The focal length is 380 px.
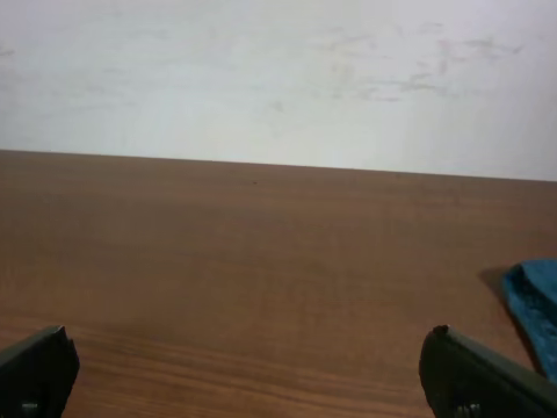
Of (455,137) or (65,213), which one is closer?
(65,213)

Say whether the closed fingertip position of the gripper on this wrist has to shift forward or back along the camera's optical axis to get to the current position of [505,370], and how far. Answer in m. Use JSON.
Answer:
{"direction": "back", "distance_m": 0.022}

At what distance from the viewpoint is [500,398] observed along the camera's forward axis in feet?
0.233

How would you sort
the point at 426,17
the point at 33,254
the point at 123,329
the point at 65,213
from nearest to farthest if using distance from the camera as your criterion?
the point at 123,329 < the point at 33,254 < the point at 65,213 < the point at 426,17

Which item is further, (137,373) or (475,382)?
(137,373)

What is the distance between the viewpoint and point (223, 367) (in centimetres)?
28.5

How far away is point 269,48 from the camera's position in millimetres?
545

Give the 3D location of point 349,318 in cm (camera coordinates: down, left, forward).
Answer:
(9.6, -6.2, 33.6)

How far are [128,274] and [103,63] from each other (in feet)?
1.251

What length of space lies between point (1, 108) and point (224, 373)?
2.119 feet

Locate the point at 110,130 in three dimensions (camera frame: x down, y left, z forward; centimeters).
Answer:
(-13.6, 29.1, 62.8)

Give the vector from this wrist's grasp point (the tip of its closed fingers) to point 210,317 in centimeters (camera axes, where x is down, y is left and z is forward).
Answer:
(6.1, 5.2, 23.4)

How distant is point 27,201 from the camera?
0.494 metres

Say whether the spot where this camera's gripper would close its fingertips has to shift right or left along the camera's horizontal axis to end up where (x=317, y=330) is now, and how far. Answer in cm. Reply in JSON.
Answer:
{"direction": "right", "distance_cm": 4.1}

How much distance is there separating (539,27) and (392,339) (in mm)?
459

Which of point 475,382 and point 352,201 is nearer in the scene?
point 475,382

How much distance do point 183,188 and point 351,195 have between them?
0.241m

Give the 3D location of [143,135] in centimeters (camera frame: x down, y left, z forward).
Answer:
(-12.6, 23.2, 62.8)

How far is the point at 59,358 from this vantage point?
3.40 inches

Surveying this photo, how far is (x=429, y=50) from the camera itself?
531mm

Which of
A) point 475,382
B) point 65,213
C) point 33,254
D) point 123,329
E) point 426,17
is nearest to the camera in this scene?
point 475,382

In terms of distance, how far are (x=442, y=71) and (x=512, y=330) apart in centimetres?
36.2

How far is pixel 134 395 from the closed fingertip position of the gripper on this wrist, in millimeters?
213

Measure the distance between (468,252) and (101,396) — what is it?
38.6cm

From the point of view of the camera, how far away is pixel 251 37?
1.771ft

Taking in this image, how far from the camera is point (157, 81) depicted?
1.908 feet

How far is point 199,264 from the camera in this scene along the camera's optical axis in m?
0.394
